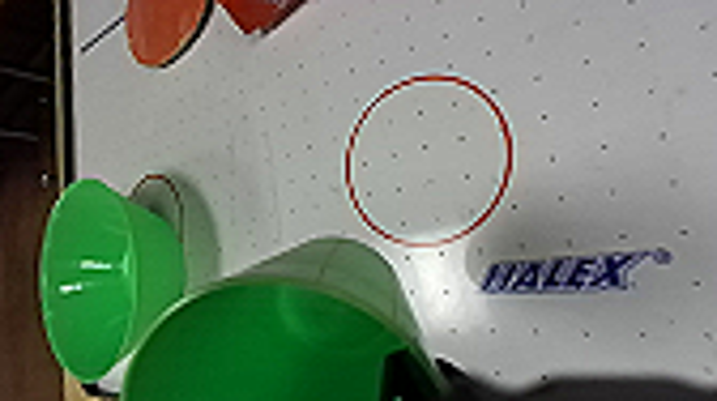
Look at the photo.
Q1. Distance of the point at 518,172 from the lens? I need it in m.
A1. The depth is 0.242 m.

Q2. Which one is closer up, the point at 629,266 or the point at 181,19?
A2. It's the point at 629,266.

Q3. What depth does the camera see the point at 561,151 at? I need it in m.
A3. Estimated at 0.229 m.

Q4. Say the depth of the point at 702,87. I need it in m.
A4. I'd estimate 0.194 m.

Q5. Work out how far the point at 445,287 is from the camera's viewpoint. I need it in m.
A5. About 0.265 m from the camera.

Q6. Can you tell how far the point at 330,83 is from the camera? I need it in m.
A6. 0.329 m, roughly.

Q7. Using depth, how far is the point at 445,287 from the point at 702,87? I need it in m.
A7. I'd say 0.178 m.

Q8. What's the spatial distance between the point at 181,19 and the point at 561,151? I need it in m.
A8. My estimate is 0.425 m.

